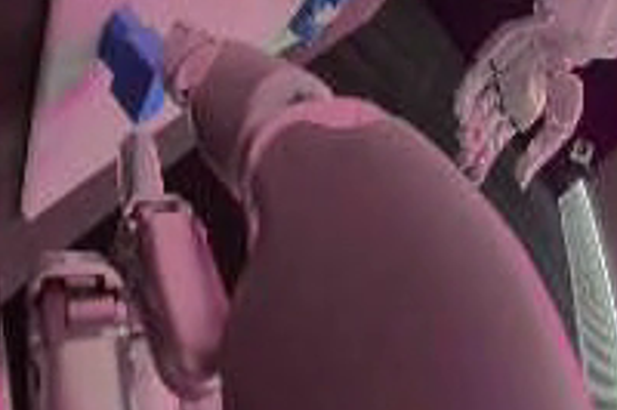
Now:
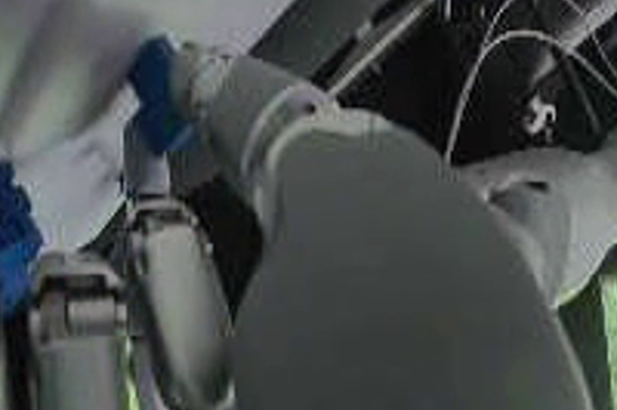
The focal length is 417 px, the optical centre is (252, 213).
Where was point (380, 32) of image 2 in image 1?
out of view
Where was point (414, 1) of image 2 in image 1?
out of view
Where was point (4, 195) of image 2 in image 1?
out of view
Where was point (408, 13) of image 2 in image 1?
out of view
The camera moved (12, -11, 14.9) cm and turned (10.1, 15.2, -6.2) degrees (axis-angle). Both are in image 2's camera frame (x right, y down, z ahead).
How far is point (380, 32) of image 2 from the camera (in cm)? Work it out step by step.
Same point in image 1: out of view, so can't triangulate
Estimated depth ≈ 144.6 cm
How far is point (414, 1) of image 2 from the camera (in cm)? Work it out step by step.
Same point in image 1: out of view, so can't triangulate
Estimated depth ≈ 136.8 cm
